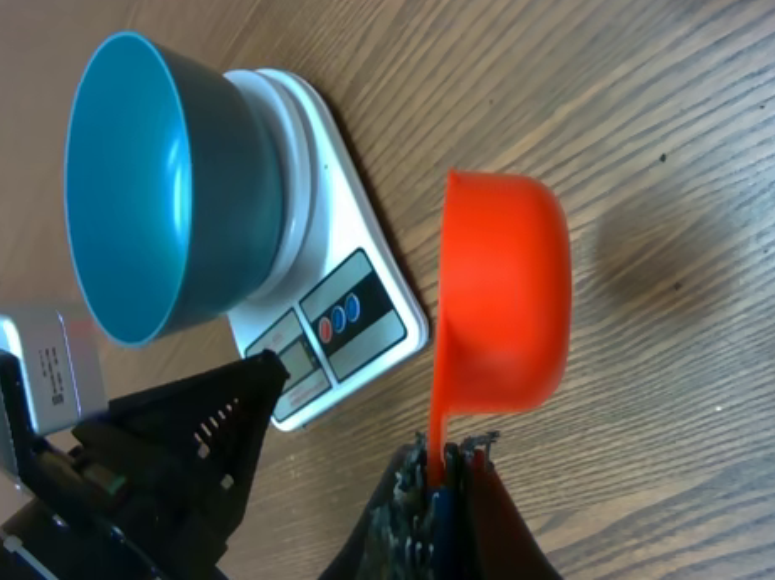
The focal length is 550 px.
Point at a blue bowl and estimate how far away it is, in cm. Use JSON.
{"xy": [212, 182], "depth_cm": 25.2}
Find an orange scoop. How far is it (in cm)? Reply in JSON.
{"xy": [525, 313], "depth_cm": 10.6}
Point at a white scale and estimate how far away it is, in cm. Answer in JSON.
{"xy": [332, 311], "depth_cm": 31.6}
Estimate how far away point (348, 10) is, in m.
0.328
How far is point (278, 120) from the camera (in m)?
0.306
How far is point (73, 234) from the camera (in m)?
0.342
